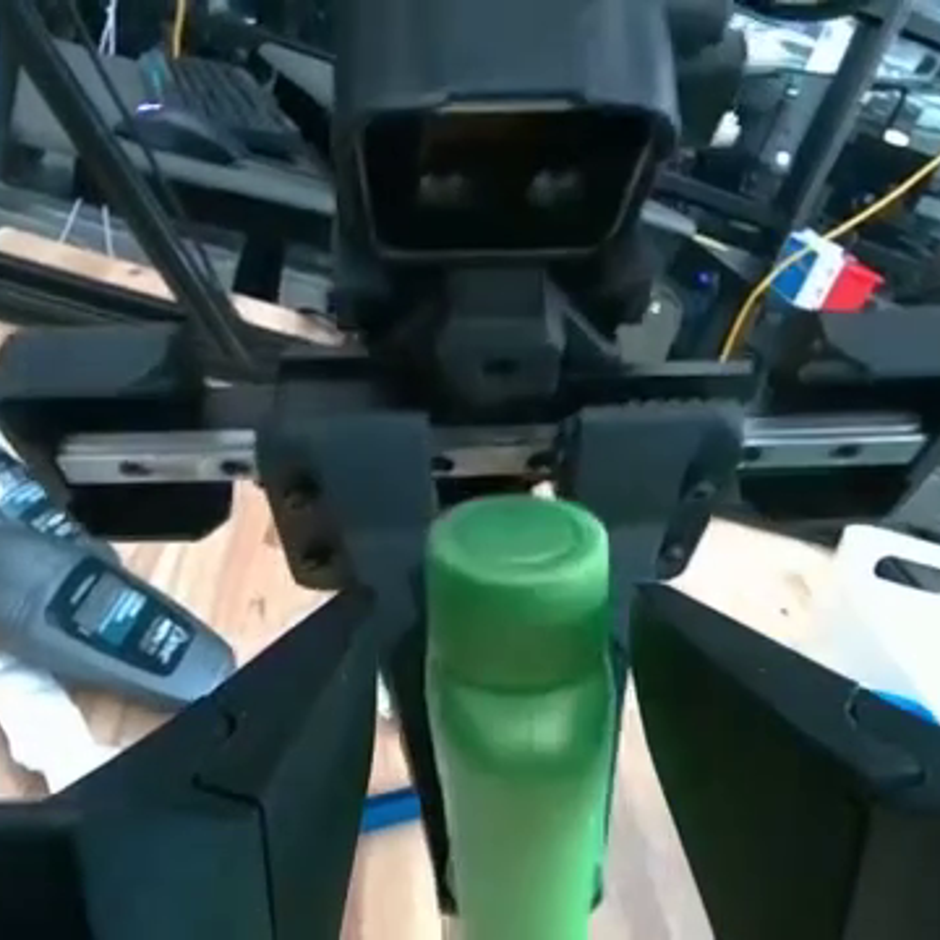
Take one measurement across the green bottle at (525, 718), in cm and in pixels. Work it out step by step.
Real size ≈ 2.3 cm
Edge pixels: (429, 718), (614, 718)
Size in the image = 614 − 429 = 185 px
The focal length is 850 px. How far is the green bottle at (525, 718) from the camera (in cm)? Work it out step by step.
Depth = focal length × real size / size in the image = 850 × 2.3 / 185 = 10.6 cm
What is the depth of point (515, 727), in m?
0.100
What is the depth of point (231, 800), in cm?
5.6
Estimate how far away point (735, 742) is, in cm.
7.7
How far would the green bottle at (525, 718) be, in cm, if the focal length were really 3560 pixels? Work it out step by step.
Depth = focal length × real size / size in the image = 3560 × 2.3 / 185 = 44.3 cm
